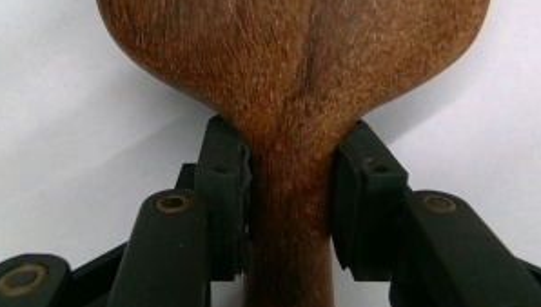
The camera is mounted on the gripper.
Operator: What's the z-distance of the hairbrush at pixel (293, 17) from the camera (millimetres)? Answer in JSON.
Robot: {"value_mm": 69}
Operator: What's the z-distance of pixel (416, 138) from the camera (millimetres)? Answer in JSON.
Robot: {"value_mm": 113}
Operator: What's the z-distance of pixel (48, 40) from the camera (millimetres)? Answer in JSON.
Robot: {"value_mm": 106}
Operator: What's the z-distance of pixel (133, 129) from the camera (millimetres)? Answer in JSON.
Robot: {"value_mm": 109}
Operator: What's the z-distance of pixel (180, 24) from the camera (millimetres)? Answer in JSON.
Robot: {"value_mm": 69}
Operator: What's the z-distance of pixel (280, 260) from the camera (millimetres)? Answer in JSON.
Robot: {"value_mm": 80}
